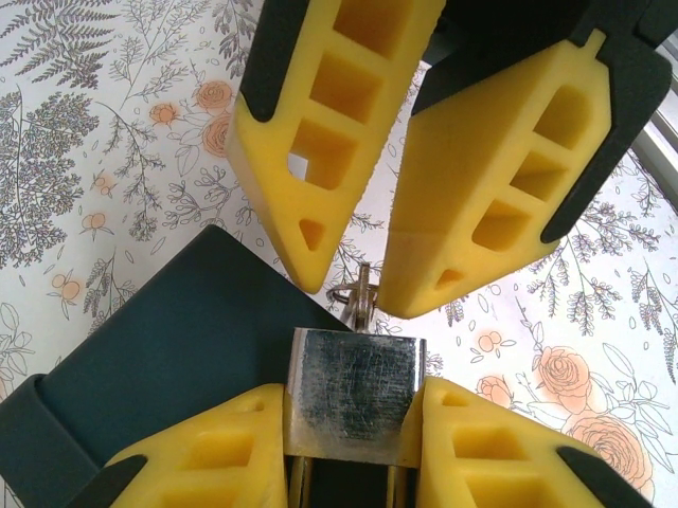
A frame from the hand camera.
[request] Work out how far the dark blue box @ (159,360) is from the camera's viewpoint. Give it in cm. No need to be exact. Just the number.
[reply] 10
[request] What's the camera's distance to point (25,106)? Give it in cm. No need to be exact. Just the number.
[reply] 31
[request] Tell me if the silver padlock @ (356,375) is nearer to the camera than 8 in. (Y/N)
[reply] Y
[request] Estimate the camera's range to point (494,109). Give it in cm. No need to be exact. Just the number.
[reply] 8
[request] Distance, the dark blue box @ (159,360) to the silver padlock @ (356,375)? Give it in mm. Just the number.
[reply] 52
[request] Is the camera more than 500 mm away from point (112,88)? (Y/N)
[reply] N
